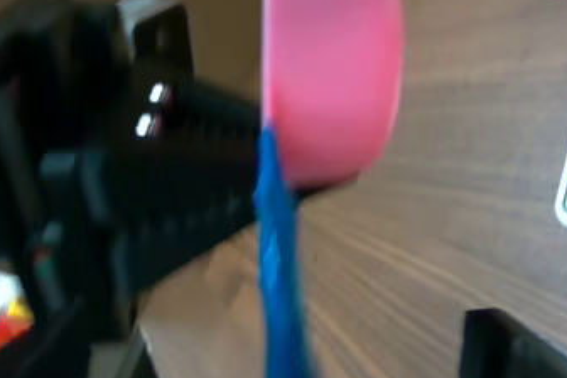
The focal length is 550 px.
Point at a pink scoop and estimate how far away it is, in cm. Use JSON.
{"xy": [333, 12], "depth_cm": 12.3}
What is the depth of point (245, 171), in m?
0.153
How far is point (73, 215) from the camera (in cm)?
13.8
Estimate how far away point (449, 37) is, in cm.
45.6
